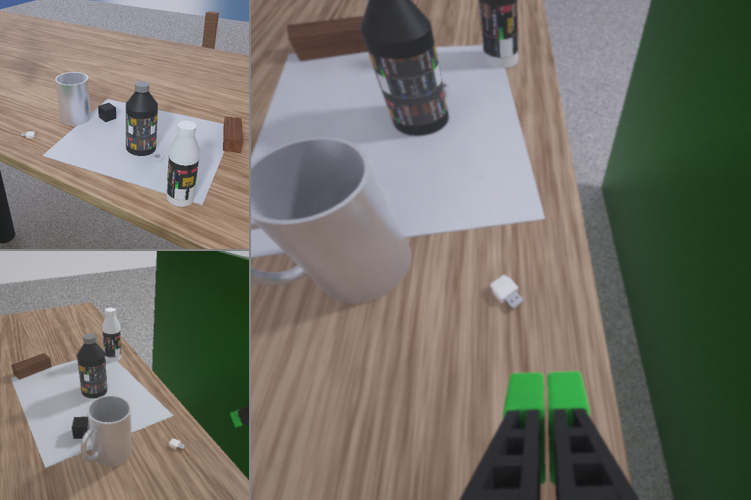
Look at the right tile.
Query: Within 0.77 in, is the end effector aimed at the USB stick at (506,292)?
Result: No.
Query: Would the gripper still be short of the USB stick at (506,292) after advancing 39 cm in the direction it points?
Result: No.
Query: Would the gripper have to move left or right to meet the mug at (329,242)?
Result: left
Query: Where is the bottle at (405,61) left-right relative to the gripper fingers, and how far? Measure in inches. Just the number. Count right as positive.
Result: -5
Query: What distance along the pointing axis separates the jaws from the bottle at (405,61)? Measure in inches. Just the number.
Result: 11
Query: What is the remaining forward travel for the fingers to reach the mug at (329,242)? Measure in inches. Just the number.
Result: 5
